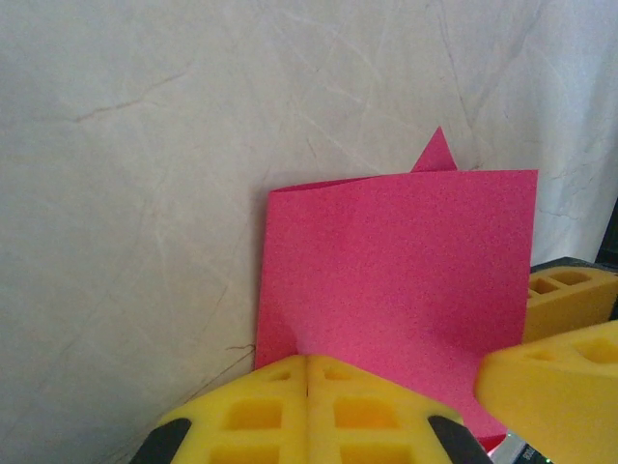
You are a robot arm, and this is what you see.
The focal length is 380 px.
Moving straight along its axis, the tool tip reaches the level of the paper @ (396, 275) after 16mm.
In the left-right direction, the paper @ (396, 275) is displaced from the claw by 24mm right.
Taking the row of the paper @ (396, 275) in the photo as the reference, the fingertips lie below it.
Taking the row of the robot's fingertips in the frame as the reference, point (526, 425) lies below it.
